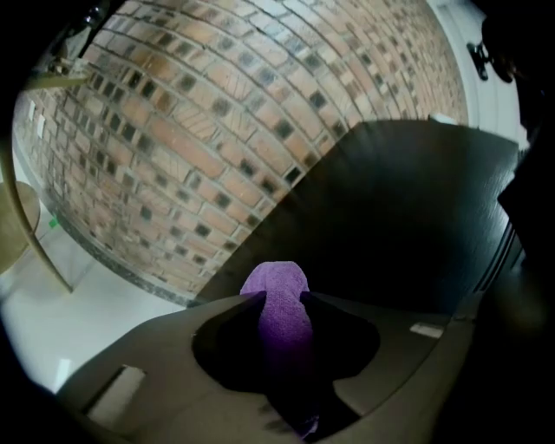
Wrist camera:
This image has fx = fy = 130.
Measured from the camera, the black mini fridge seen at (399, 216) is 12 cm away.
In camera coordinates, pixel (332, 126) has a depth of 29 cm.
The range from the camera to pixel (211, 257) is 43 cm.
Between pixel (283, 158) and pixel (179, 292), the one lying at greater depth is pixel (179, 292).
